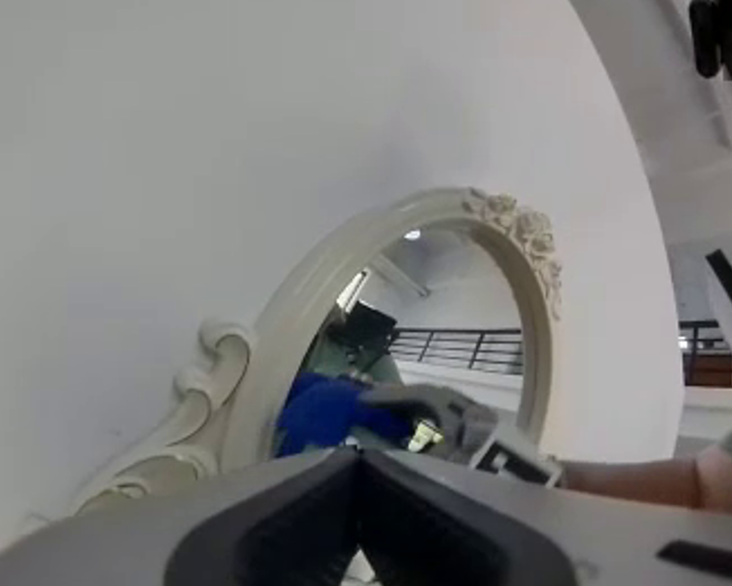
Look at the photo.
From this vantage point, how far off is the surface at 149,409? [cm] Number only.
28.1
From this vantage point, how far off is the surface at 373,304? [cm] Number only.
43.3
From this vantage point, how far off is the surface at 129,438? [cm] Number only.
26.9
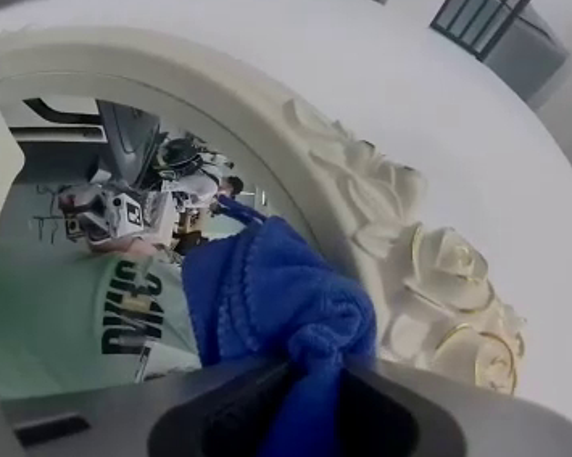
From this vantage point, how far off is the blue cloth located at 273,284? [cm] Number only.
11.1
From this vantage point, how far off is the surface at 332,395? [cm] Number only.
8.5
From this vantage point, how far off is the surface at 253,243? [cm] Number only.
11.9
